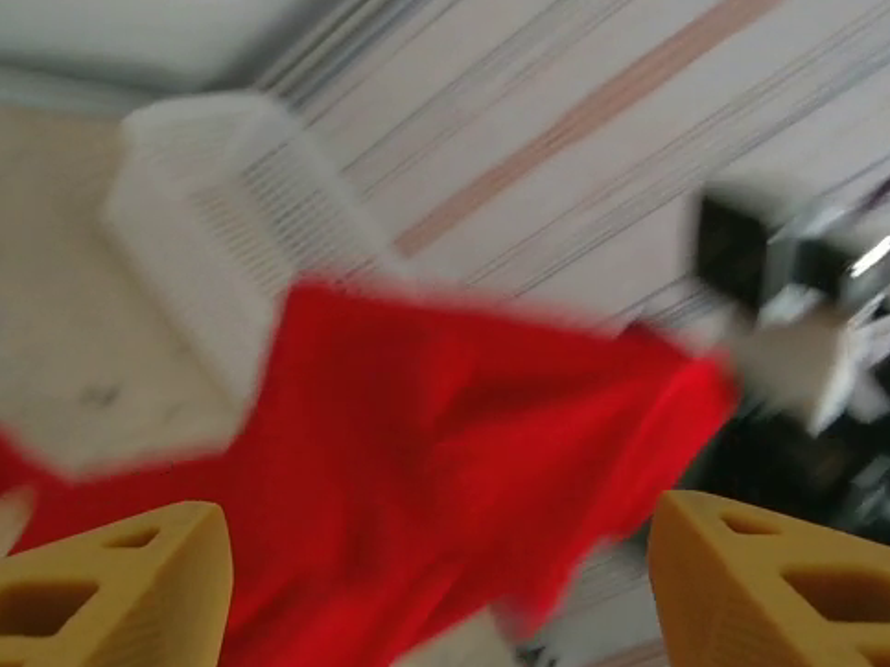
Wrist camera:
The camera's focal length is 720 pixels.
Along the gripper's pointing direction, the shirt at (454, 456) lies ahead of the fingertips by 8.3 centimetres.
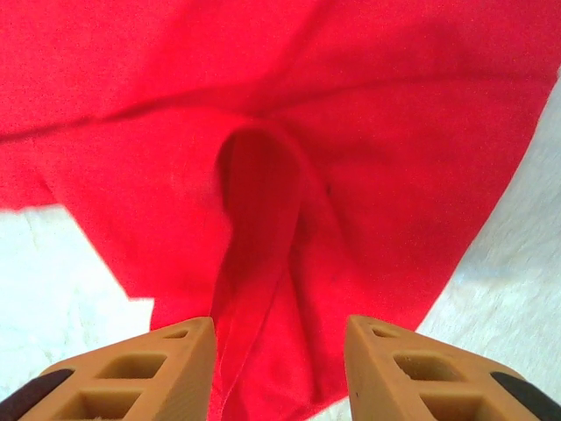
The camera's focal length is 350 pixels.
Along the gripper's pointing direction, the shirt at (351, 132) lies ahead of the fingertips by 5.7 centimetres.
